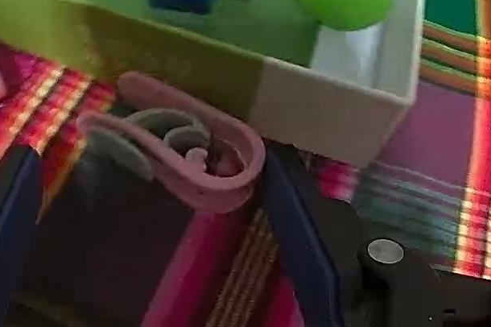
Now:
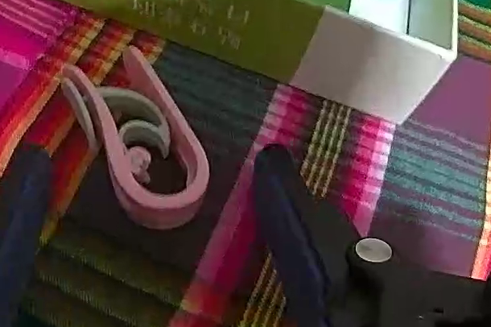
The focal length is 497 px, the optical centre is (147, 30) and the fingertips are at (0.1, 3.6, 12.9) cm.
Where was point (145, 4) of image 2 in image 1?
[95, 54]
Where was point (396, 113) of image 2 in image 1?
[359, 157]
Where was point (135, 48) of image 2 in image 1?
[92, 97]
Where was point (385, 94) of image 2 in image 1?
[345, 138]
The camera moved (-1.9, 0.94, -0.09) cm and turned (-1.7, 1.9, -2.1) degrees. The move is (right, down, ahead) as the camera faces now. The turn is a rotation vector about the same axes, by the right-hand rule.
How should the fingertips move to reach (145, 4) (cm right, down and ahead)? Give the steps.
Same point in image 1: (95, 54)
Lens distortion: small
Corrected for the turn = (95, 54) rotated by (1.7, -1.9, 2.1) degrees = (78, 37)
Disparity in x = 78 - 145 = -67 px
Pixels from centre = 78 - 147 = -69 px
Depth = (focal length * move right - pixels from centre * move ahead) / disparity = (497 * (-1.9) - (-69) * (-0.09)) / (-67) = (-944.3 - 6.21) / (-67) = -950.51 / (-67) = 14.2 cm
Right of the camera = (x - centre x) * depth / focal length = (145 - 147) * 14.2 / 497 = -0.1 cm
Down from the camera = (y - centre y) * depth / focal length = (4 - 30) * 14.2 / 497 = -0.7 cm
Offset = (right, down, depth) - fingertips = (-0.1, -0.7, 14.2) - (0.1, 3.6, 12.9) = (-0.2, -4.3, 1.3) cm
Between the fingers? no
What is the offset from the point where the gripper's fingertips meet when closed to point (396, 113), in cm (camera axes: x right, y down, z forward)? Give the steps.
Same point in image 1: (359, 157)
Lens distortion: too large to triangulate
Depth by eye ~ 12.8 cm
Right of the camera ~ 7.1 cm
Down from the camera ~ 2.4 cm
Offset = (right, down, depth) - fingertips = (7.1, 2.4, 12.8) - (0.1, 3.6, 12.9) = (7.0, -1.2, -0.1) cm
Between the fingers? no
